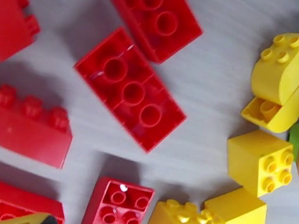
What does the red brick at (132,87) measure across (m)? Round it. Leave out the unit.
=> 0.03
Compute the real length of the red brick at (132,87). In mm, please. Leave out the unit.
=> 63
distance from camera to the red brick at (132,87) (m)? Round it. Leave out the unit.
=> 0.16
